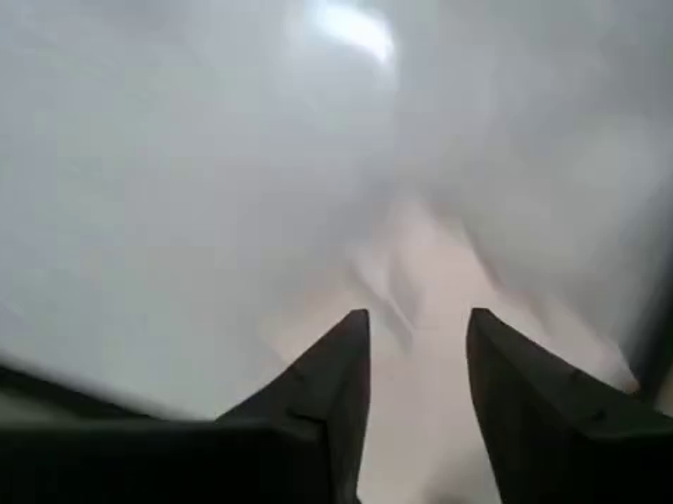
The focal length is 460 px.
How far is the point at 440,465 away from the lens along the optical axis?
251mm

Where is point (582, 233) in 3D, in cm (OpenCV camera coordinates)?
(13.0, -1.0, 22.9)

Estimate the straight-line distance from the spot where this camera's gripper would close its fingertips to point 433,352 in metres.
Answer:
0.145

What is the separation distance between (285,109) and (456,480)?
225 millimetres

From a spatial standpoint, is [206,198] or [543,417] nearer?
[543,417]

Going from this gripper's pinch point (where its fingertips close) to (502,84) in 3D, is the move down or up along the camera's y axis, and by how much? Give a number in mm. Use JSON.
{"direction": "up", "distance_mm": 104}

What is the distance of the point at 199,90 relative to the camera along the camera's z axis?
24.1 centimetres

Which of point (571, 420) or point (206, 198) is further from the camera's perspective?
point (206, 198)

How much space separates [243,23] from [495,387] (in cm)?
22.0

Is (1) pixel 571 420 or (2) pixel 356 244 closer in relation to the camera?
(1) pixel 571 420

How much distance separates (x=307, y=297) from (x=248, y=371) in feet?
0.183

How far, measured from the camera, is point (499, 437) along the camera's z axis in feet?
0.287

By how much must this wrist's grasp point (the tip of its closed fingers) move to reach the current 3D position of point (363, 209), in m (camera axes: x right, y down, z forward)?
(-0.005, -0.042, 0.132)

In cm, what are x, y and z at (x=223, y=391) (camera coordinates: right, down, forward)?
(-6.4, 8.0, 26.5)

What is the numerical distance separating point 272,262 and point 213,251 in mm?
33

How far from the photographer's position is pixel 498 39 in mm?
223

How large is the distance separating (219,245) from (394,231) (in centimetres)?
9.5

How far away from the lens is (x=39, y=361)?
27.7 centimetres

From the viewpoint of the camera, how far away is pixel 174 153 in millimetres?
248

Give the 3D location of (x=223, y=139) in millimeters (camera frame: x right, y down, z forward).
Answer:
(-59, -59, 243)

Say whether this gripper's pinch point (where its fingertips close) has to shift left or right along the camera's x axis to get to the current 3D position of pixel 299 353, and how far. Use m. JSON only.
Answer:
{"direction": "left", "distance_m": 0.026}

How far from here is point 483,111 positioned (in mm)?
228

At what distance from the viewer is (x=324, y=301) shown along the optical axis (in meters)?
0.249

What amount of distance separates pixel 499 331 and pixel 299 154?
17.0cm

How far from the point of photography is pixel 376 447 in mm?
252
